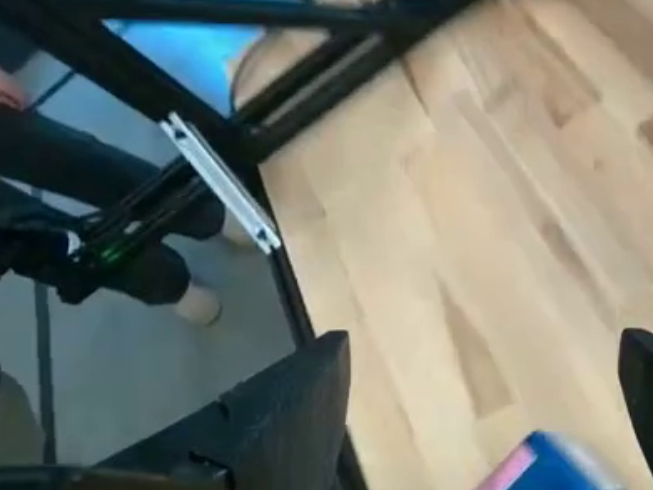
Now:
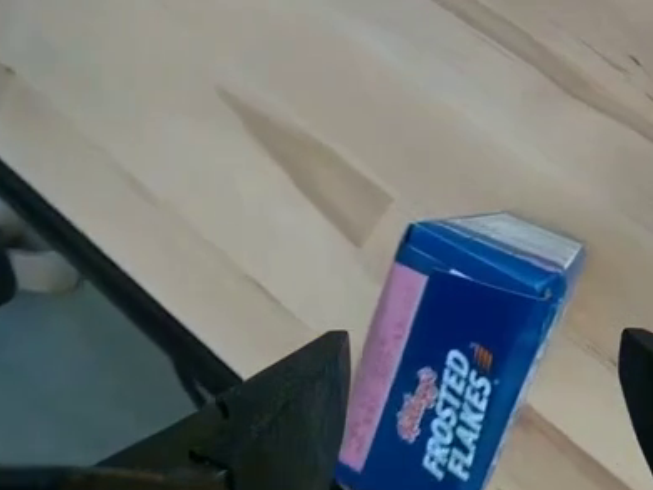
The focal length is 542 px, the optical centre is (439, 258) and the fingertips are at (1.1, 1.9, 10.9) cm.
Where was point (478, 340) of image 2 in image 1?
out of view
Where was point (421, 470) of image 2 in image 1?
out of view
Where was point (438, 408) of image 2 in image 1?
out of view
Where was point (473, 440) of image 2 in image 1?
out of view
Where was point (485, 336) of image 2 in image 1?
out of view
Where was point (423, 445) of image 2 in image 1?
out of view
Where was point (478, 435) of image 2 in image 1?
out of view
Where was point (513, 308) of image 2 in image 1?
[573, 487]
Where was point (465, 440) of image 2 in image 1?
out of view
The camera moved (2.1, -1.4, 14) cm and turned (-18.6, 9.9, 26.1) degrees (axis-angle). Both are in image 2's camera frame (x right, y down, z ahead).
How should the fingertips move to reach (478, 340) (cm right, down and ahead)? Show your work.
Match in image 1: out of view, so can't triangulate
Depth by eye: about 12.4 cm
Right of the camera = (x - centre x) * depth / focal length = (478 - 439) * 12.4 / 542 = 0.9 cm
Down from the camera = (y - centre y) * depth / focal length = (340 - 258) * 12.4 / 542 = 1.9 cm
From the fingertips = (right, down, depth) - fingertips = (0.9, 1.9, 12.4) - (1.1, 1.9, 10.9) = (-0.2, 0.0, 1.5) cm
Would the fingertips close on that exact spot? maybe
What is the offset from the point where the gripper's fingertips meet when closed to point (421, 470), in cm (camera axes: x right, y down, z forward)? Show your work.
Match in image 1: out of view, so can't triangulate
Depth by eye: about 13.2 cm
Right of the camera = (x - centre x) * depth / focal length = (421 - 439) * 13.2 / 542 = -0.4 cm
Down from the camera = (y - centre y) * depth / focal length = (470 - 258) * 13.2 / 542 = 5.2 cm
From the fingertips = (right, down, depth) - fingertips = (-0.4, 5.2, 13.2) - (1.1, 1.9, 10.9) = (-1.5, 3.3, 2.3) cm
Would the fingertips close on that exact spot? no
